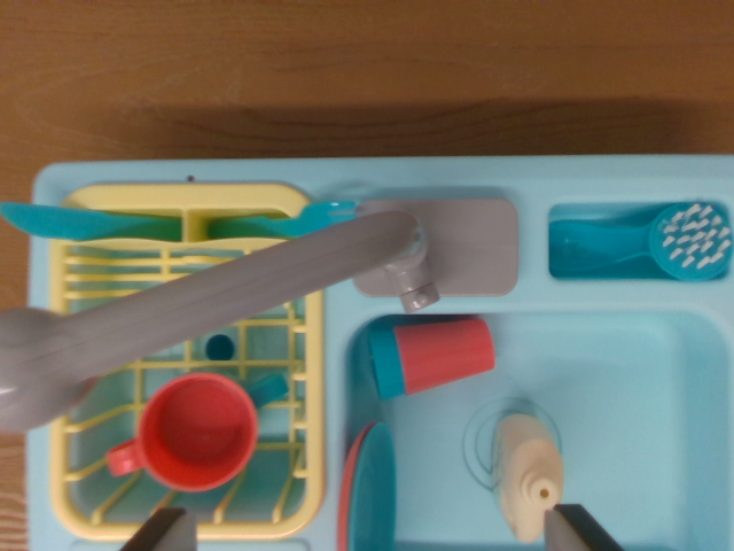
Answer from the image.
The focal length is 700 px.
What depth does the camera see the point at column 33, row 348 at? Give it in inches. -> 6.9 in
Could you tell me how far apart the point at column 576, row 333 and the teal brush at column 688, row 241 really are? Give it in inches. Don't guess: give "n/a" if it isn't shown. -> 3.8 in
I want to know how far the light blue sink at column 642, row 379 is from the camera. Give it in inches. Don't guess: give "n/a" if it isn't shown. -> 16.8 in
